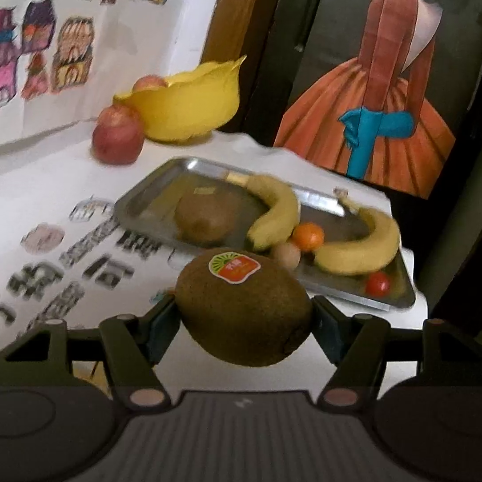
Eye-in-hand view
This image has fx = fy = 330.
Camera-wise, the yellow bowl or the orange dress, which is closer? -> the yellow bowl
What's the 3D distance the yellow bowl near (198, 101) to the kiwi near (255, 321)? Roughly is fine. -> 40 cm
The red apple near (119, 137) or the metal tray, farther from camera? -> the red apple
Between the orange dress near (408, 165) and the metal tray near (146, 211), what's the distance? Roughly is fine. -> 92 cm
